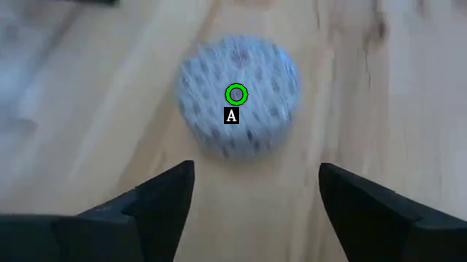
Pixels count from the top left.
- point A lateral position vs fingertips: Left by 1.0 centimetres
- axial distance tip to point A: 2.5 centimetres
